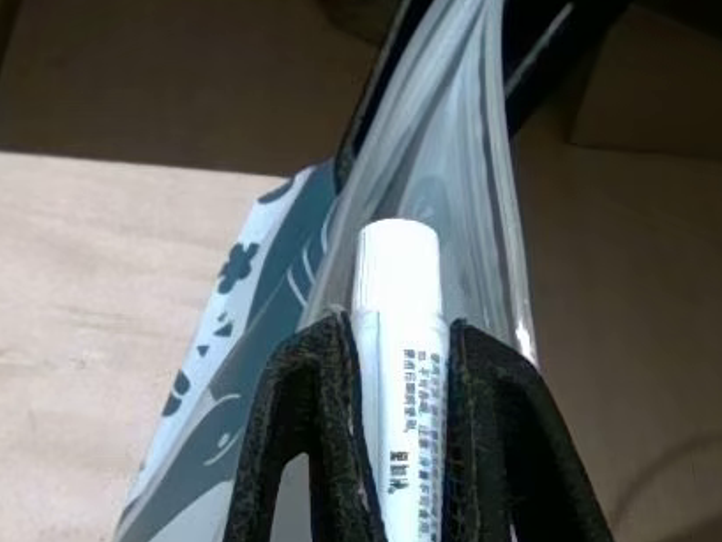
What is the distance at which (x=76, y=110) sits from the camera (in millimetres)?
1564

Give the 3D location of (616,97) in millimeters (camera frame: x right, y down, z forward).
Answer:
(327, -218, 1542)

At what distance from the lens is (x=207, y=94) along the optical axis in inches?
63.81

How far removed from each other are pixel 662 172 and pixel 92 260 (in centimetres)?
137.9

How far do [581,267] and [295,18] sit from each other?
597 mm

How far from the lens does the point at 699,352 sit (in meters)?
1.404

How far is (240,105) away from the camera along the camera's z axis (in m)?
1.612

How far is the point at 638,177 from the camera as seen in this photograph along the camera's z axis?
160.5 centimetres

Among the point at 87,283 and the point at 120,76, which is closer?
the point at 87,283

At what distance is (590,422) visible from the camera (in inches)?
51.70

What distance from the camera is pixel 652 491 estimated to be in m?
1.260

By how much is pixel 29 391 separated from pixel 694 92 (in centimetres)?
135.5

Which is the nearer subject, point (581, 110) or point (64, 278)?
point (64, 278)

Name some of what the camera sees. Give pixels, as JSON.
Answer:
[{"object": "bag", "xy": [225, 329]}]

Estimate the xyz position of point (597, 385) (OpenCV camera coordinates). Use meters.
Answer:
(0.272, 0.137, 1.350)

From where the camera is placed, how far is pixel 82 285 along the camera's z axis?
1.091ft
